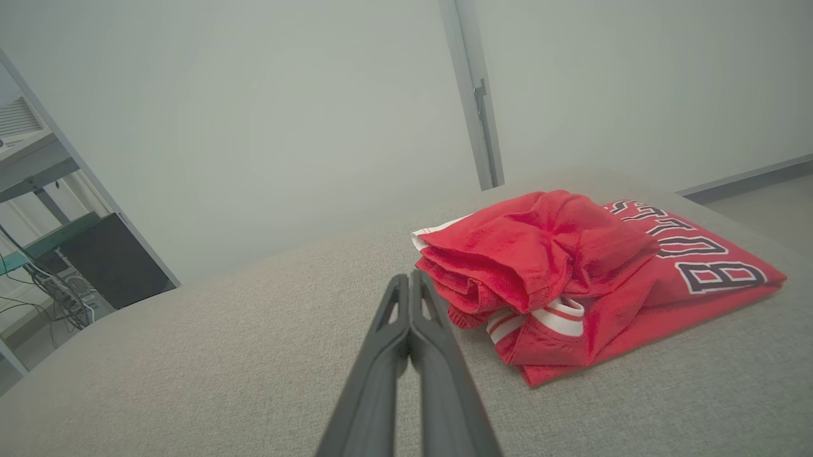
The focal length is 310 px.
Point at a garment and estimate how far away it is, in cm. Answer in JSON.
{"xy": [571, 280], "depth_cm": 22.7}
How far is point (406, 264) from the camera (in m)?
0.370
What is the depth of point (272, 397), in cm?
28.0
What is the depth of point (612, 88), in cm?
70.9
